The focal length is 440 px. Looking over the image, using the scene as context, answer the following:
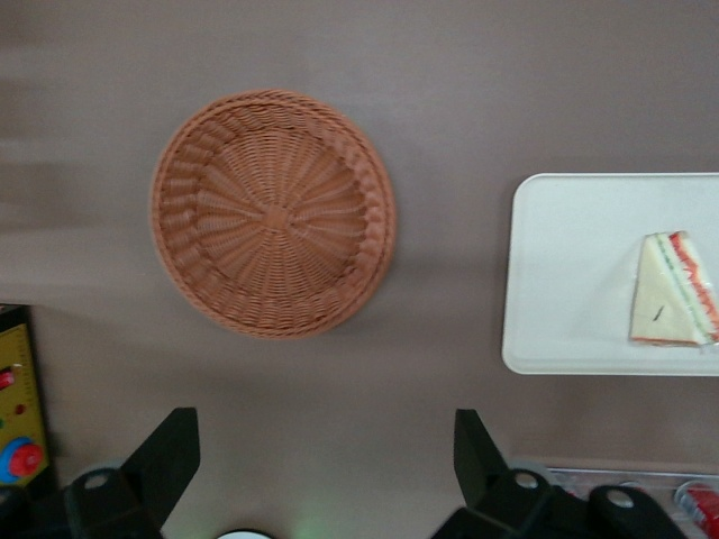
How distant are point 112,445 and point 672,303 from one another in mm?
819

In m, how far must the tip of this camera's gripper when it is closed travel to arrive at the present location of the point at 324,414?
0.490

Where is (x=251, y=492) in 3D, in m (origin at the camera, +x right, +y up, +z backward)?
(-0.171, -0.334, -0.666)

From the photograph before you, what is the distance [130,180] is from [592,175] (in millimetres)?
581

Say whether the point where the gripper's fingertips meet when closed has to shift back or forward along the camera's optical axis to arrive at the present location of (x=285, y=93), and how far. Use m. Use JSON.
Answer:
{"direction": "forward", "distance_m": 0.307}

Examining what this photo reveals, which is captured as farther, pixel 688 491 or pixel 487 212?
pixel 688 491

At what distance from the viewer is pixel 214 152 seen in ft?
1.736

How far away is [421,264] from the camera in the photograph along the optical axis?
56.8 cm

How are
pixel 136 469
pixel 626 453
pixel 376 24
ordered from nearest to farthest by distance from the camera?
1. pixel 136 469
2. pixel 376 24
3. pixel 626 453

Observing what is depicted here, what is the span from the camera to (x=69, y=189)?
1.866 feet

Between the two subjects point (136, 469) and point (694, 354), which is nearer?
point (136, 469)

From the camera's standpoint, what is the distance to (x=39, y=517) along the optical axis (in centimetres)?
9.9

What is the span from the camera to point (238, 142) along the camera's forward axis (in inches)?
20.86

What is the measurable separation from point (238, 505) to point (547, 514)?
0.694 metres

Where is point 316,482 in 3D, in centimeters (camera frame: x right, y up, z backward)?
(-7.0, -31.3, -65.6)

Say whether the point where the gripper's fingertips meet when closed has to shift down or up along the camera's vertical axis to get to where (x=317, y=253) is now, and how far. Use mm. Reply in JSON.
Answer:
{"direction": "up", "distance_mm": 81}

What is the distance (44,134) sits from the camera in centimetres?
55.3

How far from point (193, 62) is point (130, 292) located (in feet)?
1.029

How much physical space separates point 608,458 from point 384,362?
353mm

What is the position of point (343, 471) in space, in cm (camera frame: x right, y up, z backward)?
(-2.9, -29.3, -64.9)

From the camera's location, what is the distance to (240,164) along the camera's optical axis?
0.538 metres

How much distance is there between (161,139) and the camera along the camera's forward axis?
54.7 centimetres

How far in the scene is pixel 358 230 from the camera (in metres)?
0.546

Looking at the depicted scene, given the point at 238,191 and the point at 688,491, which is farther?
the point at 688,491

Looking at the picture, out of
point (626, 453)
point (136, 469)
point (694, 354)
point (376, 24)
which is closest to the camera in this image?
point (136, 469)

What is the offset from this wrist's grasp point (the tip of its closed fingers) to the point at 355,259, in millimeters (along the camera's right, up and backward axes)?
(3, 72, -385)

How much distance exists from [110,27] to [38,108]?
13.9 cm
